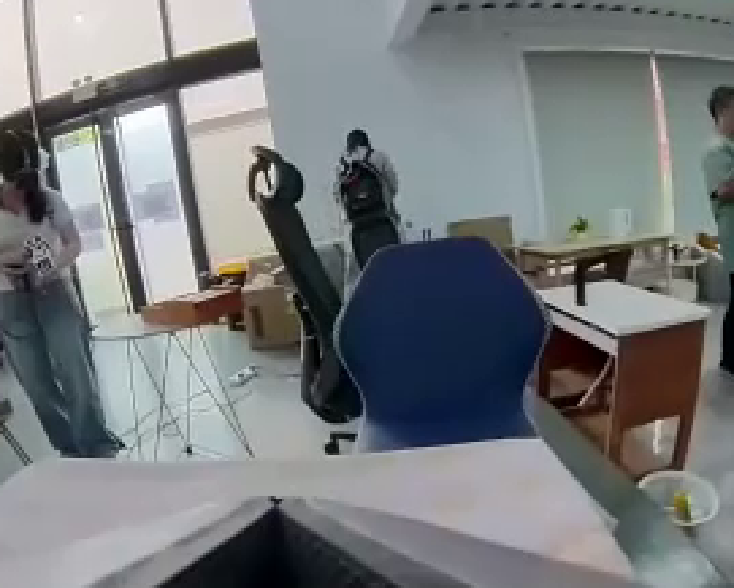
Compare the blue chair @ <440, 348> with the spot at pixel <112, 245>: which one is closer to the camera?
That's the blue chair @ <440, 348>.
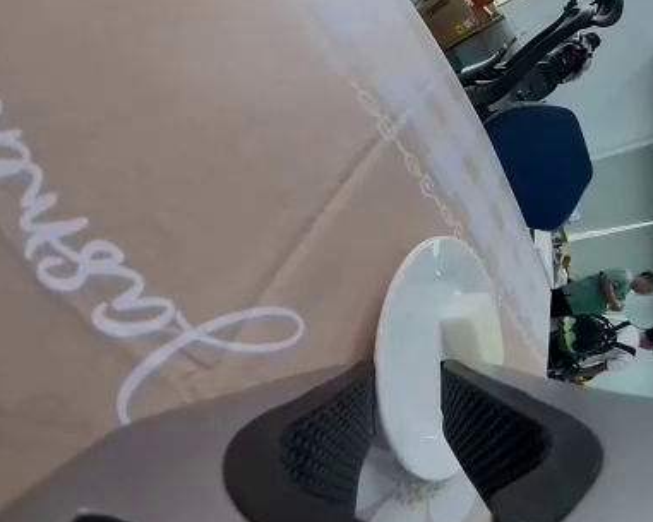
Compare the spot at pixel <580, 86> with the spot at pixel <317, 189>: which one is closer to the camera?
That's the spot at pixel <317, 189>.
